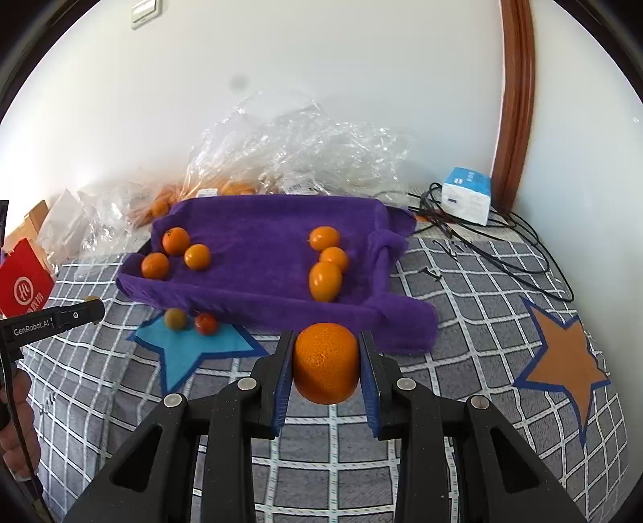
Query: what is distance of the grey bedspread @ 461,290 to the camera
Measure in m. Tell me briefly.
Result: The depth of the grey bedspread @ 461,290 is 0.25 m.
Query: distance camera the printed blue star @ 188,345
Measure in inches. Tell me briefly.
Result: From the viewpoint of this photo, the printed blue star @ 188,345 is 8 in away.
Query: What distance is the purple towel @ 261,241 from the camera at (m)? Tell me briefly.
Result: In this image, the depth of the purple towel @ 261,241 is roughly 0.33 m.
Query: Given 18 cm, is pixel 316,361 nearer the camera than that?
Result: yes
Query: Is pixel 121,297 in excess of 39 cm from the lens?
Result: no
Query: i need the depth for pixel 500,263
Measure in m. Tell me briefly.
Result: Relative to the camera, pixel 500,263 sits at a depth of 0.29 m.
